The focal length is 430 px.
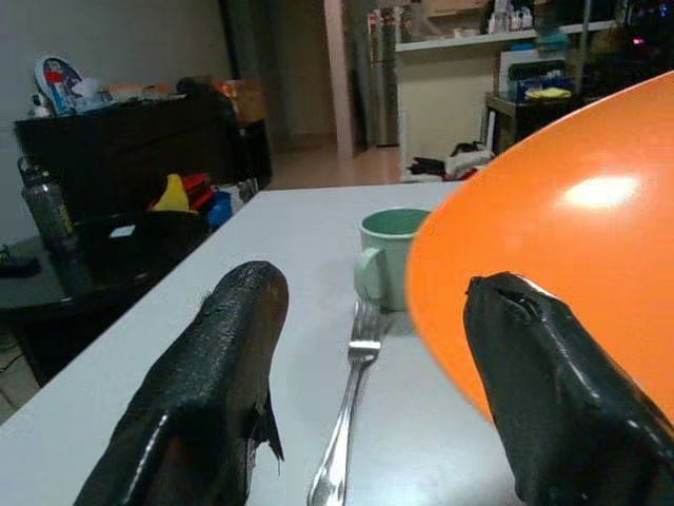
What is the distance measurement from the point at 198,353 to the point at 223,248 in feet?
1.874

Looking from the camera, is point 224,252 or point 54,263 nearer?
point 224,252

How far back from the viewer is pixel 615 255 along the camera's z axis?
194 millimetres

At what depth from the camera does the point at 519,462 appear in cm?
7.5

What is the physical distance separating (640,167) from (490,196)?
73mm

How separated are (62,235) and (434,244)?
55.37 inches

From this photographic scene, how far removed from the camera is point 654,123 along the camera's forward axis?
8.69 inches

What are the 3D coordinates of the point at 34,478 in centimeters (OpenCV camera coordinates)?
(-19.9, 14.3, 27.8)

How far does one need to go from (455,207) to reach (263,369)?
0.594ft

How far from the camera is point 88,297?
102.8 cm

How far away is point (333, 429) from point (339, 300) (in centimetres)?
16.7

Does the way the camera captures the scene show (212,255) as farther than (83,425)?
Yes

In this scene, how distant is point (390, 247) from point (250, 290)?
307 mm

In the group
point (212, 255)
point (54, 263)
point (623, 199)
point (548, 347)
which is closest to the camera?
point (548, 347)

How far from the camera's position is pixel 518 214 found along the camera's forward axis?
235 millimetres

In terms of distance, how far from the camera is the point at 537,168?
0.794 feet

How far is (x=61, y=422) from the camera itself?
0.323 meters

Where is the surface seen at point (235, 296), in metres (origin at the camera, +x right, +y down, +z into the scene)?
(-0.019, 0.008, 0.078)

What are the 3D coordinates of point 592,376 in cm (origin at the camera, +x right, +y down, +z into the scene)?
(3.6, 1.8, 6.2)

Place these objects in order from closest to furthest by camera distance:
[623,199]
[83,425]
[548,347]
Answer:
1. [548,347]
2. [623,199]
3. [83,425]

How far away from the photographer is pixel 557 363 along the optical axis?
65 mm

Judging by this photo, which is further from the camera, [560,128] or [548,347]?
[560,128]

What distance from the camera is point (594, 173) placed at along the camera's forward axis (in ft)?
0.753
